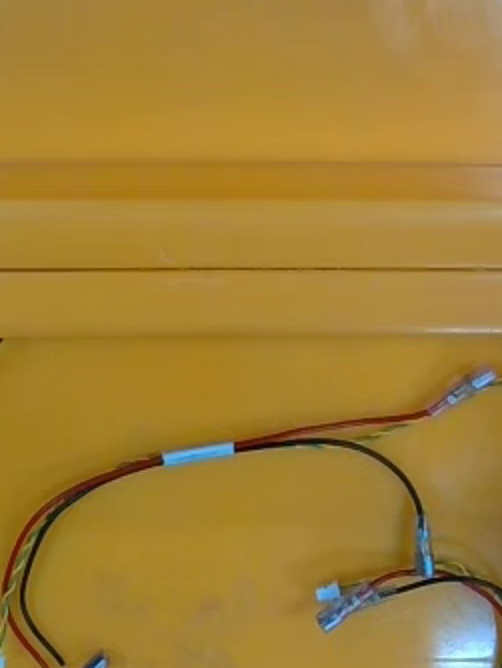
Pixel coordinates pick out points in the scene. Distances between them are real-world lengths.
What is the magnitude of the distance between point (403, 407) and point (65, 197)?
137mm

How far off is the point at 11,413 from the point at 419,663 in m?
0.176

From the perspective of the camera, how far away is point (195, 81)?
233 millimetres

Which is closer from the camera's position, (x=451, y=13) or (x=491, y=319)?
(x=491, y=319)

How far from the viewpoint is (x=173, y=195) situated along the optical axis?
0.186m

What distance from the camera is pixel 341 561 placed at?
0.909ft

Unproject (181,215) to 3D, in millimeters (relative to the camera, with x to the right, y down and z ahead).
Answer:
(-16, -26, 179)

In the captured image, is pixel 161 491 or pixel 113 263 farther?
pixel 161 491

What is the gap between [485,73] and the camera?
0.243 m

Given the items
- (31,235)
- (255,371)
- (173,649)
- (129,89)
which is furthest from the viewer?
(173,649)

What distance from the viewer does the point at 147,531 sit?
265mm

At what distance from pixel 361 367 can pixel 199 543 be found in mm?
81

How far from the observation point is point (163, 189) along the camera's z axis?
19.7 cm

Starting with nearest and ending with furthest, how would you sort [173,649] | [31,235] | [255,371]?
[31,235], [255,371], [173,649]

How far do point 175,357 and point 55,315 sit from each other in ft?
0.248

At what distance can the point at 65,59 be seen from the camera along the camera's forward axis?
0.743 feet

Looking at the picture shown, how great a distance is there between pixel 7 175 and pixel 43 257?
6.0cm

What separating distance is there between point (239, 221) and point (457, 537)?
0.515 ft

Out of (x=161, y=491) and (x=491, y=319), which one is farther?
(x=161, y=491)

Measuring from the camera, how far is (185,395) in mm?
255

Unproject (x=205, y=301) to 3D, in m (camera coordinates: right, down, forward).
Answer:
(-0.011, -0.007, 0.184)

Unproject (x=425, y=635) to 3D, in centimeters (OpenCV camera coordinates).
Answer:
(6.4, 11.1, 28.9)

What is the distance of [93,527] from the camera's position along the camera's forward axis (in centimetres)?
26.2
